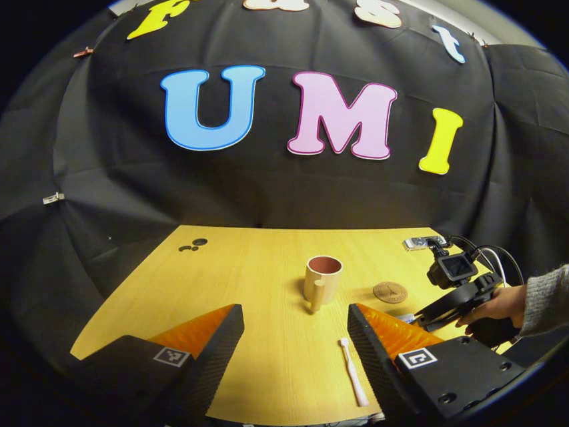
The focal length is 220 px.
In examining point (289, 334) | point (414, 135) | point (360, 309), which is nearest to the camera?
point (360, 309)

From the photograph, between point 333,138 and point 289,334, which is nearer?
point 289,334

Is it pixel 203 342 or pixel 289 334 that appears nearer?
pixel 203 342

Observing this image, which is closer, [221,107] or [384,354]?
[384,354]

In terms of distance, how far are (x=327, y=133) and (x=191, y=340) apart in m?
0.638

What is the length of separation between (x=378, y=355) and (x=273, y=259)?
522mm

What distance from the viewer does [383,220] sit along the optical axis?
0.759 m

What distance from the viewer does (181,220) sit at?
70.3 cm

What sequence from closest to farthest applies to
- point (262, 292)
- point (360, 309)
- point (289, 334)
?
point (360, 309)
point (289, 334)
point (262, 292)

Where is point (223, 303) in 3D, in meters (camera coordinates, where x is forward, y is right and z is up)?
(0.409, -0.134, -0.216)

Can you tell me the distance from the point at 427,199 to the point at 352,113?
47.9 centimetres

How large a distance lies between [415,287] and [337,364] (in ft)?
1.045

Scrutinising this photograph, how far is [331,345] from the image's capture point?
0.308 m

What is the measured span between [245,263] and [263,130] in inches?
16.99

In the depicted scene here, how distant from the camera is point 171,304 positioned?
0.379 m

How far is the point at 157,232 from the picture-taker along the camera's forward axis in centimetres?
67.9

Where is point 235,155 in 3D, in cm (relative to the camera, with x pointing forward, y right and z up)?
(61.0, -14.8, 19.8)

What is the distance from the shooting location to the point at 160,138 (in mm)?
543

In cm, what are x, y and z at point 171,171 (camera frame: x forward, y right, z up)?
(60.2, -36.0, 15.1)

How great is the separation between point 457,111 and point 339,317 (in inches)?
36.30

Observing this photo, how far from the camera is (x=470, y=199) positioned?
27.93 inches

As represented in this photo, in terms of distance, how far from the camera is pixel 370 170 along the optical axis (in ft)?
2.142

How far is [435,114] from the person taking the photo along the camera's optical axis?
0.556m
